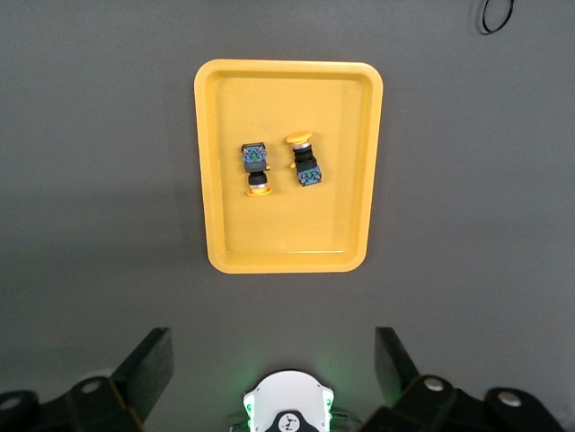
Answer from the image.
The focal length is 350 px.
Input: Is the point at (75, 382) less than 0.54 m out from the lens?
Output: No.
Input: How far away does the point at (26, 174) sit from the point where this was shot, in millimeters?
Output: ~542 mm.
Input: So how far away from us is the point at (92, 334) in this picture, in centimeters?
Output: ~66.0 cm.
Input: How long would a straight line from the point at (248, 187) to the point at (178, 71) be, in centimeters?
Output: ~19.8 cm.
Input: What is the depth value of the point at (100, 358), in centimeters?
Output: ~68.3 cm.
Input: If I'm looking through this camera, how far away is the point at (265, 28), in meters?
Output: ~0.481 m.
